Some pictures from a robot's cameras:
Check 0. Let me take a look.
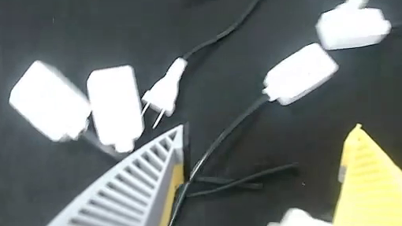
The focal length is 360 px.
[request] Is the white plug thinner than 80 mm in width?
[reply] Yes.
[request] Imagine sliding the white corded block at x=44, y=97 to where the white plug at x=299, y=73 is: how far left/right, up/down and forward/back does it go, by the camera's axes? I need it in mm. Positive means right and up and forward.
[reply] (+180, +16, +32)
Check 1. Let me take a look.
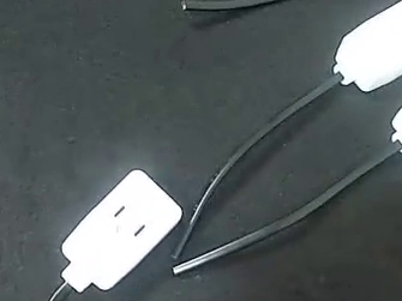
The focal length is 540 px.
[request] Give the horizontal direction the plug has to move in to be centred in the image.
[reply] right
